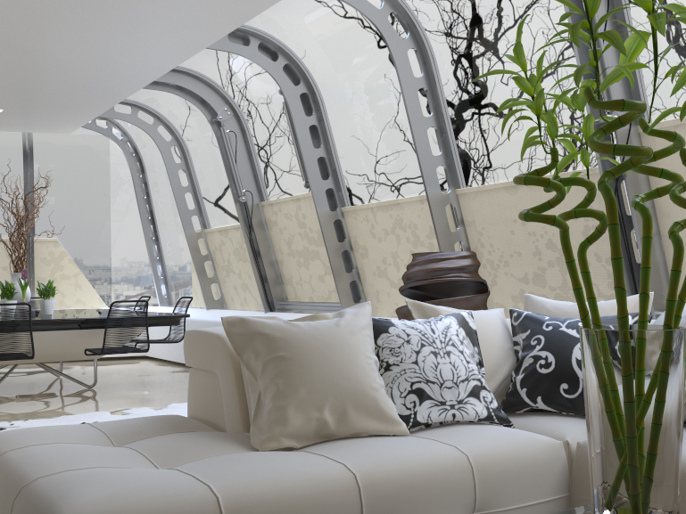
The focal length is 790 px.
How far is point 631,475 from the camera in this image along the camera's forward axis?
154 cm

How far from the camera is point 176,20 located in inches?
219

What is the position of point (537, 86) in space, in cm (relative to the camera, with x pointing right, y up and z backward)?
(44, 38, -181)

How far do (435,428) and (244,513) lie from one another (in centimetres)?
102

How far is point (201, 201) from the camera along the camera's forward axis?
32.2 feet

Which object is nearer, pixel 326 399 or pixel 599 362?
pixel 599 362

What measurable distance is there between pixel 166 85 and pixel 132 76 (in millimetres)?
1099

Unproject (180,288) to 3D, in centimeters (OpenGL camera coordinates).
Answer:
(-232, -45, -1121)

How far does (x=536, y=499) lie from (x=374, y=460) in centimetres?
66

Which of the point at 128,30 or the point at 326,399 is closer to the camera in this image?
the point at 326,399

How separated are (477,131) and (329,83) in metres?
1.75

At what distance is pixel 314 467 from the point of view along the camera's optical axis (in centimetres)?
240

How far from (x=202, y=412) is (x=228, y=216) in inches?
243

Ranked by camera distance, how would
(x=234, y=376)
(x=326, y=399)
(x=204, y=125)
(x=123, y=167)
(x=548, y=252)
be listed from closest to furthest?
(x=326, y=399) → (x=234, y=376) → (x=548, y=252) → (x=204, y=125) → (x=123, y=167)

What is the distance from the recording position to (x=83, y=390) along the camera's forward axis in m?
7.76

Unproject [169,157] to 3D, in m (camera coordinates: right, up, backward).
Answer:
(-2.13, 1.23, -9.68)

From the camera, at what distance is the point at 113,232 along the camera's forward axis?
11.2m

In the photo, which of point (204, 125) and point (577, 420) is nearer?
point (577, 420)

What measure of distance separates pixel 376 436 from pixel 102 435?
3.41 feet

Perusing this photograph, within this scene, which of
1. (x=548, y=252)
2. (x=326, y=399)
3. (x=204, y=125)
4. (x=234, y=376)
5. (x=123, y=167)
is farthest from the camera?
(x=123, y=167)

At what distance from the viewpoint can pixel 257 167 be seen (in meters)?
8.46

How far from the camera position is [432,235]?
6403mm

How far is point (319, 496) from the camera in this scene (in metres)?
2.29
